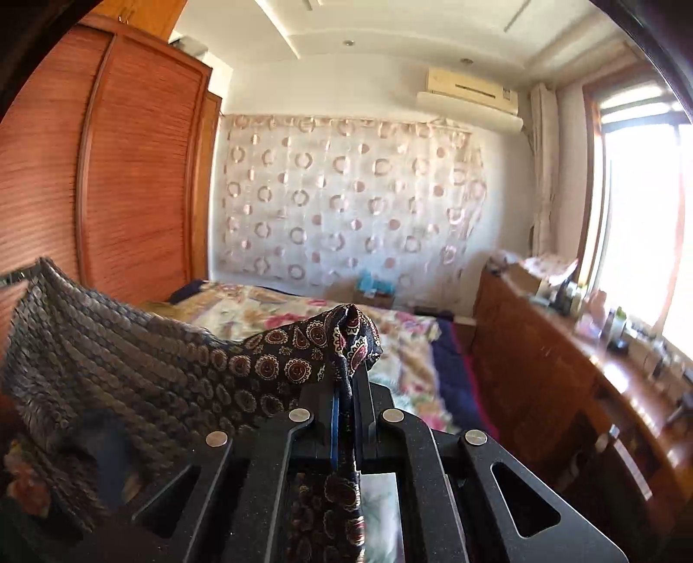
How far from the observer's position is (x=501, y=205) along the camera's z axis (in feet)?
5.968

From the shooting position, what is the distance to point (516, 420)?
1.178 metres

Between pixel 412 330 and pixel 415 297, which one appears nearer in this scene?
pixel 412 330

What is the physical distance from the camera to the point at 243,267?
229.8cm

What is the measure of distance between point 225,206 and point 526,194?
2533 millimetres

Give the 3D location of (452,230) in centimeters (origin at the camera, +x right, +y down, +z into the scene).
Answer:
(83.2, -53.3, 194.4)

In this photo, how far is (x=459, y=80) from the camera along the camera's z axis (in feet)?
4.577

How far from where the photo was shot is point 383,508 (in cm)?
31.4

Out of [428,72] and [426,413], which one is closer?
[426,413]

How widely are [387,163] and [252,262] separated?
4.537 feet

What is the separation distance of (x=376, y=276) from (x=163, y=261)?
1549 mm

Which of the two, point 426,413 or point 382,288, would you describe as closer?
point 426,413

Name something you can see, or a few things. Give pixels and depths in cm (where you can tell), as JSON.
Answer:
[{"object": "dark patterned garment", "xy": [130, 360]}, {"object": "cluttered wooden cabinet", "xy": [563, 368], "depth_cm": 91.6}]

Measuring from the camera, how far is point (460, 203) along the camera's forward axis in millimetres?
1867

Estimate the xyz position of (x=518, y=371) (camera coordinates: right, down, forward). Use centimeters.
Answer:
(98.7, 40.3, 128.9)

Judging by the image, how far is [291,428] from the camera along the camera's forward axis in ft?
0.231

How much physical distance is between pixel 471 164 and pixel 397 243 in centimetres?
88.0

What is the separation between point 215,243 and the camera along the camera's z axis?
2257mm
